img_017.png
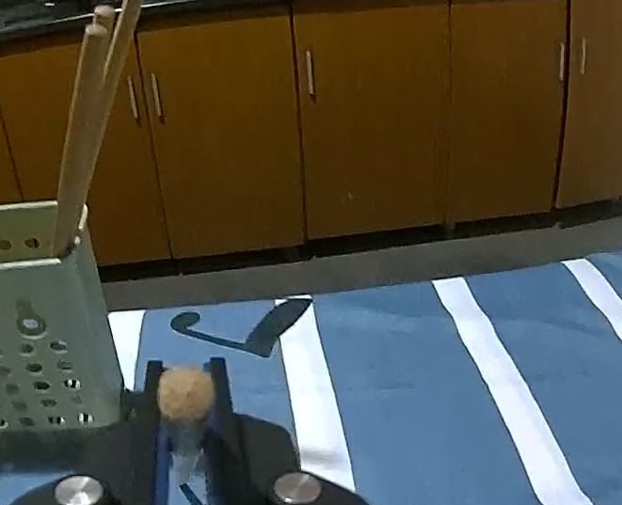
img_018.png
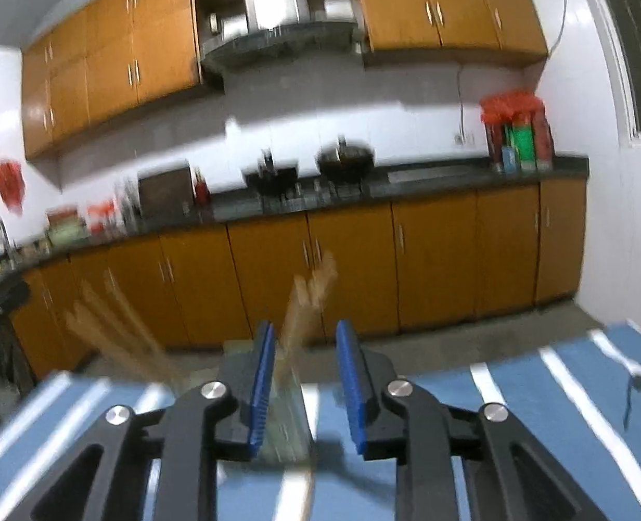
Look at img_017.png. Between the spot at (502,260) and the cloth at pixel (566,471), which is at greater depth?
the spot at (502,260)

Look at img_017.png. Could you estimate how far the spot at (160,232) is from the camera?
156.2 centimeters

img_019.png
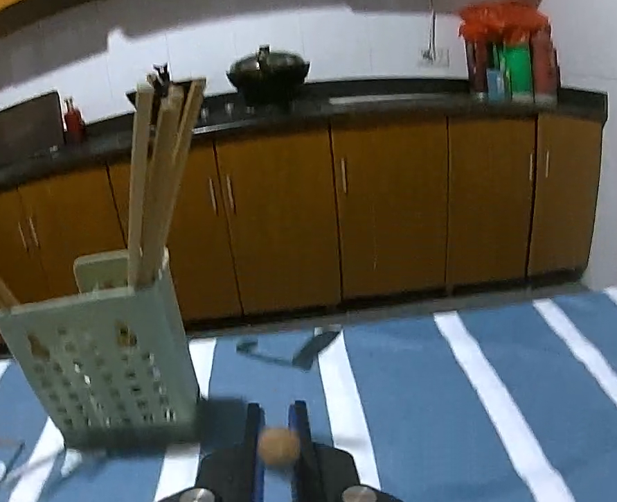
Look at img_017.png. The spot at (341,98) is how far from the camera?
145.2 centimeters

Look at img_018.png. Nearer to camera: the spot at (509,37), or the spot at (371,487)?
the spot at (371,487)

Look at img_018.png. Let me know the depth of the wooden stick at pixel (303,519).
24.7 centimeters

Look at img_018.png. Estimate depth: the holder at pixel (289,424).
28.9 centimeters

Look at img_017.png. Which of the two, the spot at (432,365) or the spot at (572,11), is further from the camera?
the spot at (572,11)

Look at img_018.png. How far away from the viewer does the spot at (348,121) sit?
180.0 centimeters

